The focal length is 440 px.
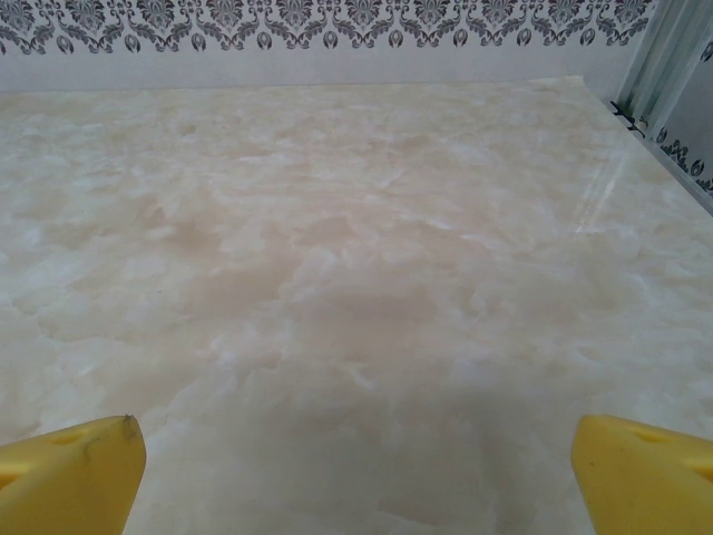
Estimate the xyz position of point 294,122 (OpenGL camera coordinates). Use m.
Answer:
(-0.053, 0.128, -0.373)

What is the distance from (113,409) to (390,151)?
25.4 cm

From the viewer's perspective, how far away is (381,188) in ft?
1.01

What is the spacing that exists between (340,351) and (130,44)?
0.36 m

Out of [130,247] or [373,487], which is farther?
[130,247]

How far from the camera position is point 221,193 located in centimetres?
30.3

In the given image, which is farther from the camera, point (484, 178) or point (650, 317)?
point (484, 178)

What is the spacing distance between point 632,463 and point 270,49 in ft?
1.39

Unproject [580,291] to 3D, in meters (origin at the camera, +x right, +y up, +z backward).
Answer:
(0.124, -0.011, -0.240)

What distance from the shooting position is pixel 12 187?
1.011ft

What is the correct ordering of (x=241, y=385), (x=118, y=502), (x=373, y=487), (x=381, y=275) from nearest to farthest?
(x=118, y=502)
(x=373, y=487)
(x=241, y=385)
(x=381, y=275)

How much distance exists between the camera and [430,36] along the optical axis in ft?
1.31

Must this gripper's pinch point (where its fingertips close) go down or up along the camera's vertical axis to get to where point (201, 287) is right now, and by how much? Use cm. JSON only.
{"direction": "up", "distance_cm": 2.7}

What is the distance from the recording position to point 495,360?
210 millimetres

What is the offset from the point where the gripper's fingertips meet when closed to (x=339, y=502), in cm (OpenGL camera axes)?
(-0.7, -5.2, -7.3)

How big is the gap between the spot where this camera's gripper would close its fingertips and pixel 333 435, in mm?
98

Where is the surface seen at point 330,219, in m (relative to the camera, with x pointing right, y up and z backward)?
(-0.017, 0.034, -0.284)

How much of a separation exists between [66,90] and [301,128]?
0.804 feet

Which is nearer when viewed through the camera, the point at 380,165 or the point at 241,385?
the point at 241,385

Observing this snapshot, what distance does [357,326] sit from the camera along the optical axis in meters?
0.22

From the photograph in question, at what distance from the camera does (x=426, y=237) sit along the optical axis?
27.1cm

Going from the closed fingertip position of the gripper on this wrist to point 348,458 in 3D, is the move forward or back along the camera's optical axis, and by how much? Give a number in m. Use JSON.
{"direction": "forward", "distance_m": 0.084}

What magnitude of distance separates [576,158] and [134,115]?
0.37 meters

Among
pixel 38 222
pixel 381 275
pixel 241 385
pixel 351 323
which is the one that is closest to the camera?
pixel 241 385

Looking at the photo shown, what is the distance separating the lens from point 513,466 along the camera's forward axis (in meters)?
0.17

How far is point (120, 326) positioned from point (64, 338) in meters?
0.03

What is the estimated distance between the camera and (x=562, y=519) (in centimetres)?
16.1
